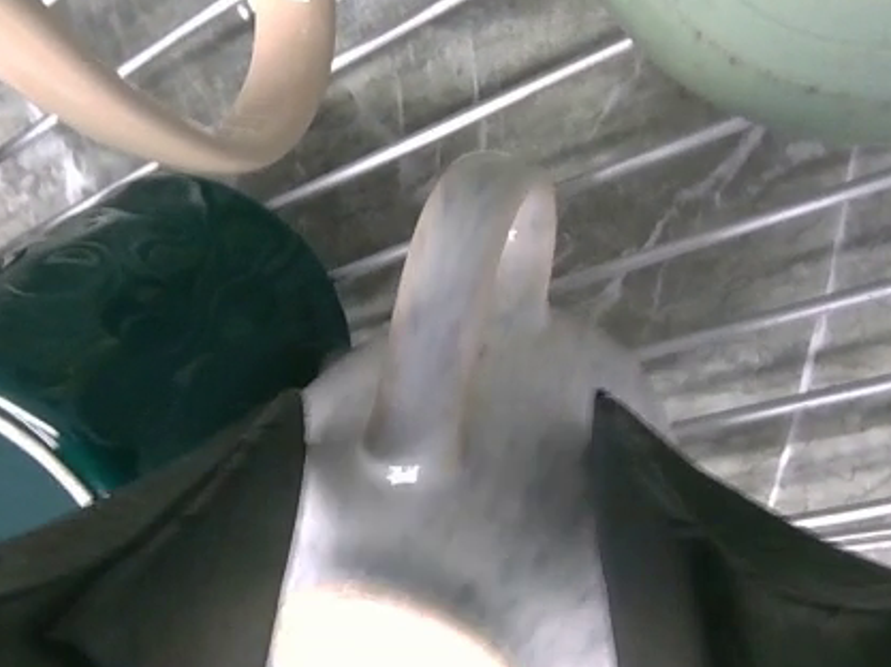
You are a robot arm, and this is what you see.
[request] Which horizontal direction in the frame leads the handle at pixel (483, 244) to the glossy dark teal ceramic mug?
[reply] left
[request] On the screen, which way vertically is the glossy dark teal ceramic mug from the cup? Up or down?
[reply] up
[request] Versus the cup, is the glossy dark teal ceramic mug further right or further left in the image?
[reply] left
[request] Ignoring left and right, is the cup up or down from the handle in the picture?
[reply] down
